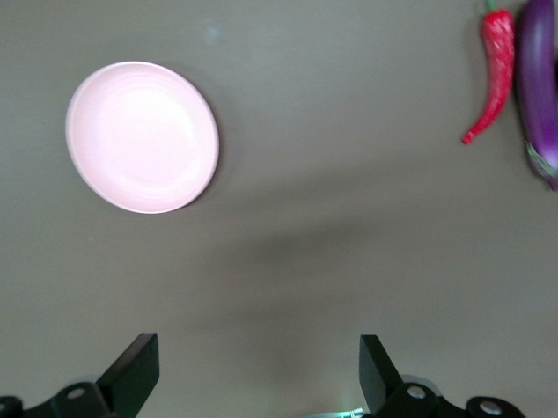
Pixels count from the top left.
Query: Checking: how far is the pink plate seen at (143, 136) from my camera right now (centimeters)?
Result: Somewhere near 46.5 centimeters.
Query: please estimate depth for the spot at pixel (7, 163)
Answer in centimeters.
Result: About 48.9 centimeters.
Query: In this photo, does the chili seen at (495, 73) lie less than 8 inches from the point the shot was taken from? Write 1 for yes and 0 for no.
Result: 0
